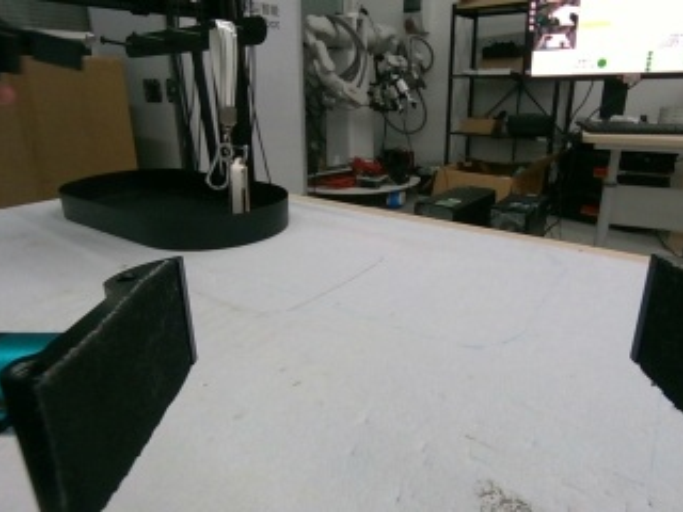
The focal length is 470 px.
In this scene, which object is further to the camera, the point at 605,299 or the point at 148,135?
the point at 148,135

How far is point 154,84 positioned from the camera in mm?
2158

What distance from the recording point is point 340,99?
2873 mm

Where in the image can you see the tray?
[176, 214]

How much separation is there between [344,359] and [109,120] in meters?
1.857

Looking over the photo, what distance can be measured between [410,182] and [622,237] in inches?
53.63

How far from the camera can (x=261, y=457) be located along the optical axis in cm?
18.3

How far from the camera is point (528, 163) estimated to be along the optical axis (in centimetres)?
258.6

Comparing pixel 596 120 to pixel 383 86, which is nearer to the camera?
pixel 596 120

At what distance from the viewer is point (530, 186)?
2.455 m

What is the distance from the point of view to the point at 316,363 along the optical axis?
244 millimetres

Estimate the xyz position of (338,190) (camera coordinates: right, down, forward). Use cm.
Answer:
(-1.6, -41.8, 298.8)

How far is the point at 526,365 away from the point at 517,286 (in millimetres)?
101

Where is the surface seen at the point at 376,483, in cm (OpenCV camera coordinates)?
(1.3, 8.3, 16.9)

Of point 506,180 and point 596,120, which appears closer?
point 596,120

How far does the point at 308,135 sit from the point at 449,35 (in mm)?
1169

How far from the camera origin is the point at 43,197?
170.6 cm

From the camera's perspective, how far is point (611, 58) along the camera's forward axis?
4.679ft
